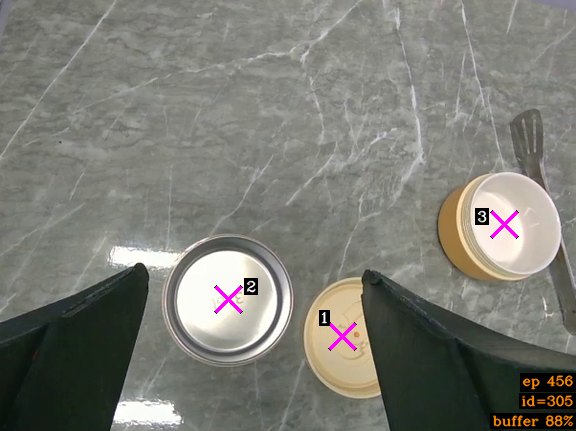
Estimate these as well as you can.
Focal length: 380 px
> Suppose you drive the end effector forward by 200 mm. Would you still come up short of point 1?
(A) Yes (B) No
(B)
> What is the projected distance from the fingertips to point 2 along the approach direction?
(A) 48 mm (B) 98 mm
(B)
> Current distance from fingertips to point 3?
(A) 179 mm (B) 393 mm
(B)
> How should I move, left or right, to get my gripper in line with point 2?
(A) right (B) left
(B)
